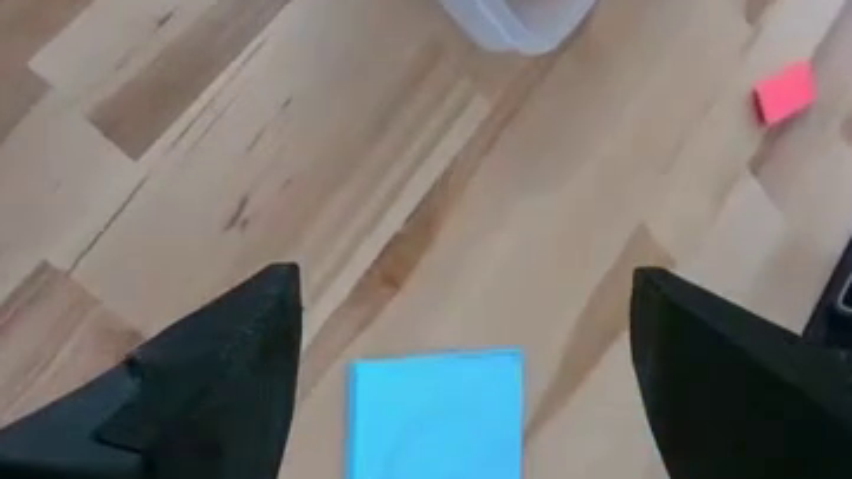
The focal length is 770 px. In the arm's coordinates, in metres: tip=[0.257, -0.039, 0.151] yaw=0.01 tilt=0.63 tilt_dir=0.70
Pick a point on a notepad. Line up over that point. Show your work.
Notepad: pixel (435, 454)
Where the gripper would land: (200, 246)
Error right in the image ≈ 0.090 m
Error up in the image ≈ -0.084 m
Image right, in the arm's axes = (cos(yaw), sin(yaw)) = (cos(0.01), sin(0.01)) = (1.000, 0.010)
Image up, in the arm's axes = (-sin(yaw), cos(yaw)) = (-0.010, 1.000)
Move = error right · image right + error up · image up = 0.090 · (1.000, 0.010) + (-0.084) · (-0.010, 1.000) = (0.091, -0.083) m
New position = tip + move = (0.257, -0.039) + (0.091, -0.083) = (0.348, -0.122) m
Distance to move = √(0.091² + (-0.083)²) = 0.123 m
Lined up already (within 0.02 m)? 0.123 ≥ 0.02, so no
